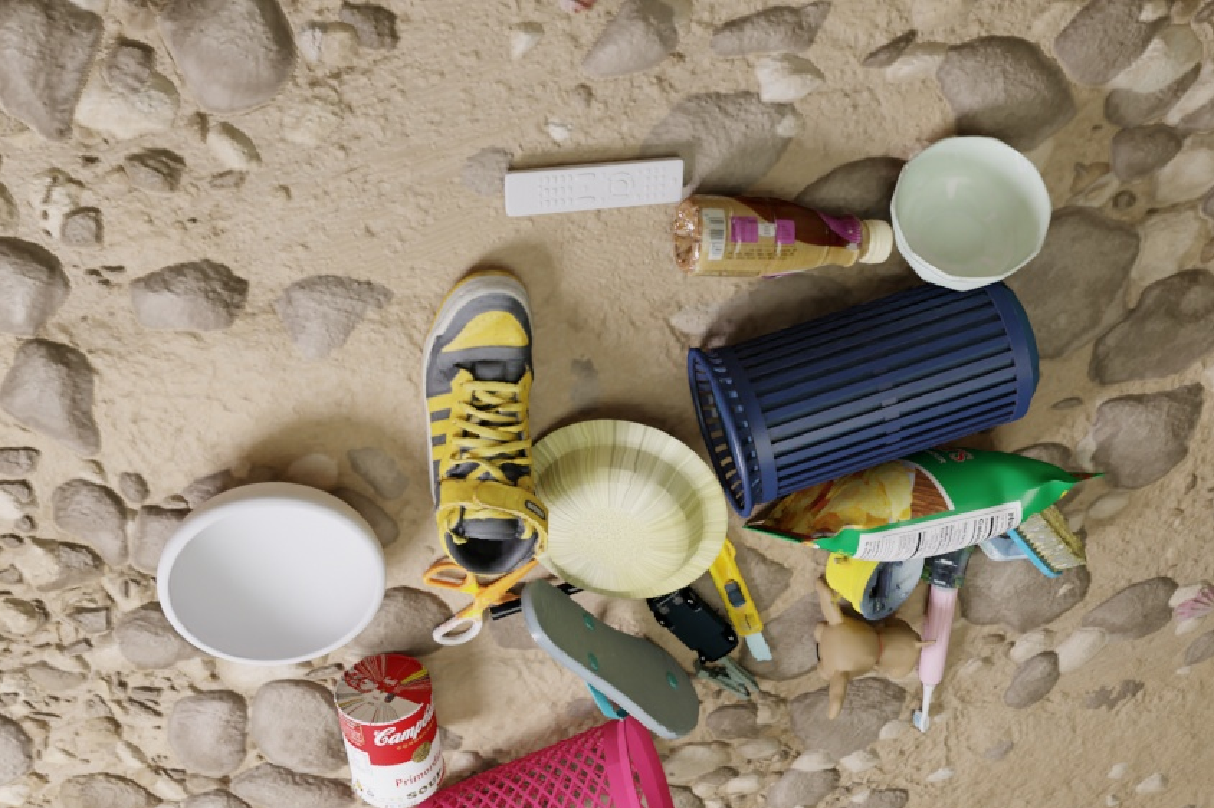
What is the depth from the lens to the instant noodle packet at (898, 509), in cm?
111.9
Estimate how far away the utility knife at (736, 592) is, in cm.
125.3
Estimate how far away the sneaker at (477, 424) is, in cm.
100.5
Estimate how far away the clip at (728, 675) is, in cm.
130.6
